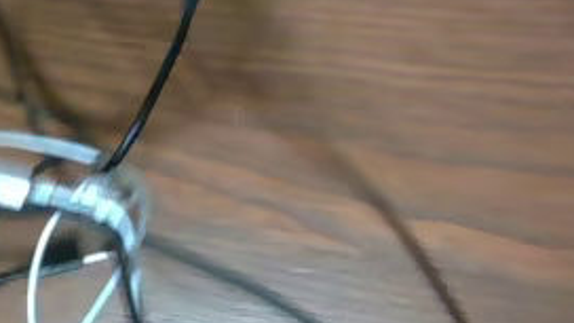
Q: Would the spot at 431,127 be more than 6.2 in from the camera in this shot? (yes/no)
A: Yes.
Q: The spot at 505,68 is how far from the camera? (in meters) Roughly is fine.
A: 0.32
